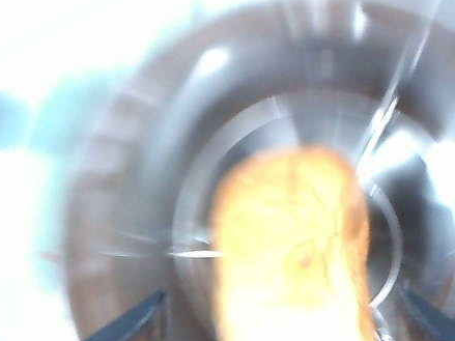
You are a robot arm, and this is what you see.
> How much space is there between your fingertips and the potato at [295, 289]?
10 millimeters.
